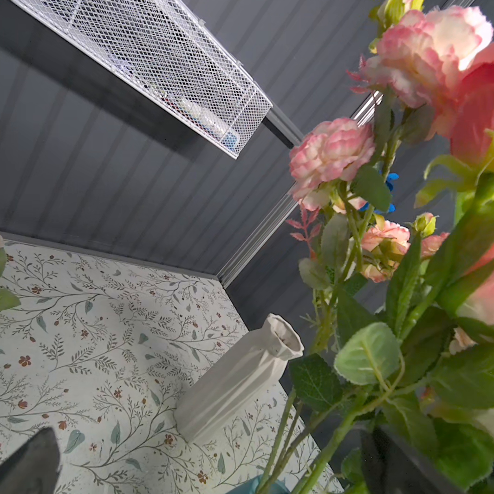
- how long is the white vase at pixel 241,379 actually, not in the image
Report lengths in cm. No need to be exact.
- 25 centimeters
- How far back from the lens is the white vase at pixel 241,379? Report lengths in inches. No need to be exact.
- 18 inches
